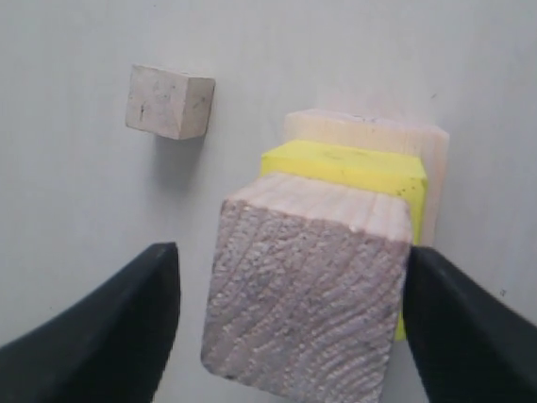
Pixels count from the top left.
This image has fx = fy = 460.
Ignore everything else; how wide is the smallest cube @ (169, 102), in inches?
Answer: That'd be about 2.2 in.
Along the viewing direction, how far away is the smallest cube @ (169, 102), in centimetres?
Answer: That's 28.6 cm.
